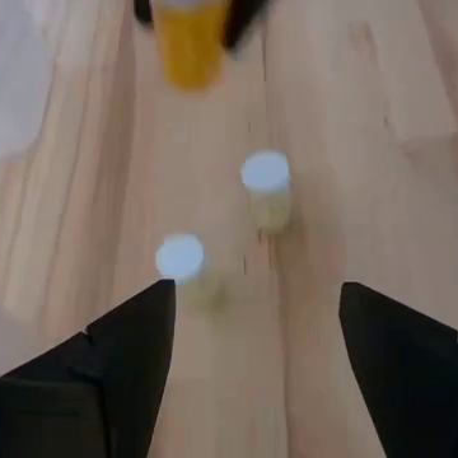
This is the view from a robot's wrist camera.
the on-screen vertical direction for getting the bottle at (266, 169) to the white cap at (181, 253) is down
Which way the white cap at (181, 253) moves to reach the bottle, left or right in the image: right.
